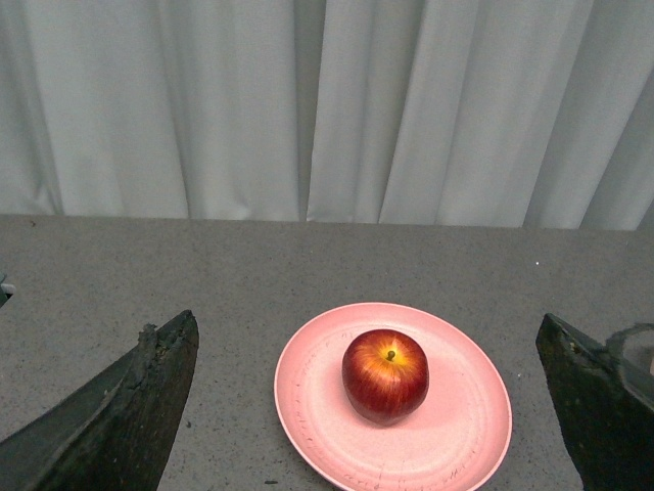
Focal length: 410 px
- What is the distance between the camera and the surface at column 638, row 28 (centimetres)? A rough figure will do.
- 57 cm.
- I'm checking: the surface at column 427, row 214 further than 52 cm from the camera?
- Yes.
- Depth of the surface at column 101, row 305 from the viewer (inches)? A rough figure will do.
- 20 in.
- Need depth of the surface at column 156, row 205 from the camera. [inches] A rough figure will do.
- 27 in.
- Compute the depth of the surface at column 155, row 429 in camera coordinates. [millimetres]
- 79 mm.
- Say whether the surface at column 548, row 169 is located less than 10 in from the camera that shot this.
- No.
